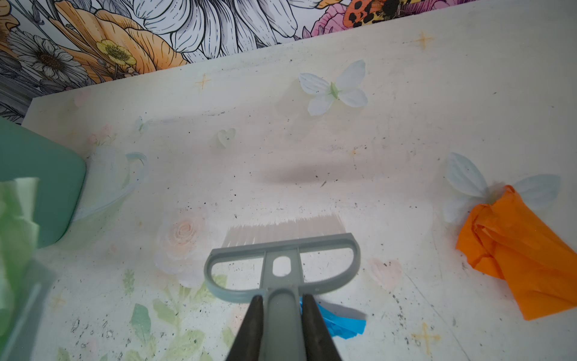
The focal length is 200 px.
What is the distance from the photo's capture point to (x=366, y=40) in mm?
326

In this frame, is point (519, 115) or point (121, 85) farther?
point (121, 85)

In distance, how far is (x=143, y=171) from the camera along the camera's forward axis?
1.201 ft

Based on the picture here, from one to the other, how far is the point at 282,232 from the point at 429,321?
0.596 ft

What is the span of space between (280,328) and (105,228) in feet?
1.357

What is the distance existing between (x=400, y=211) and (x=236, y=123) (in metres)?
0.277

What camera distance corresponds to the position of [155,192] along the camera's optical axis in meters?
0.345

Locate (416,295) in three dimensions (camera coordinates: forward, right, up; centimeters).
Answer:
(22.0, 14.6, -10.6)

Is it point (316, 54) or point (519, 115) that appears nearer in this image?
point (519, 115)

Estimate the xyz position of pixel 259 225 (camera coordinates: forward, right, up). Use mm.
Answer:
(285, -33, -46)

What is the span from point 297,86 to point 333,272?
271 mm

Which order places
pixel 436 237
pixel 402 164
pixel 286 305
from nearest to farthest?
pixel 286 305 < pixel 436 237 < pixel 402 164

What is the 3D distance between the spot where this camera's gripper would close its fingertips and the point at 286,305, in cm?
1.2

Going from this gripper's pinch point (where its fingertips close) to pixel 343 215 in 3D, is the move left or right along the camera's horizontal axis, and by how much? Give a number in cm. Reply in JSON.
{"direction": "right", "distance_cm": 8.0}

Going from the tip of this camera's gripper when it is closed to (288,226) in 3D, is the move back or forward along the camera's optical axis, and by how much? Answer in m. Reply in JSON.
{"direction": "forward", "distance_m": 0.179}

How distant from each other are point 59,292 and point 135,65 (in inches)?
17.09

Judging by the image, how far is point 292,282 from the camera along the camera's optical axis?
0.115 meters

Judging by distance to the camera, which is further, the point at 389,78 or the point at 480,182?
the point at 389,78

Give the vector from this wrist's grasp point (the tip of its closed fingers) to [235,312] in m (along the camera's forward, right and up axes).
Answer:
(0.166, -0.060, -0.095)

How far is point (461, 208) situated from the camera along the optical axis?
0.232 metres

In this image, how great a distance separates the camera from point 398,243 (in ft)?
0.779

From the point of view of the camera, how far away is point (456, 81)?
0.272m

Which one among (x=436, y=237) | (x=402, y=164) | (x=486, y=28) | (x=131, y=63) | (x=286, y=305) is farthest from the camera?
(x=131, y=63)

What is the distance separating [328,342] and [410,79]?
342 mm

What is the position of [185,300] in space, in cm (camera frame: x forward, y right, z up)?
(28.1, -13.5, -14.2)

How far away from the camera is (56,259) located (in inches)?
14.14

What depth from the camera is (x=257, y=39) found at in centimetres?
38.4
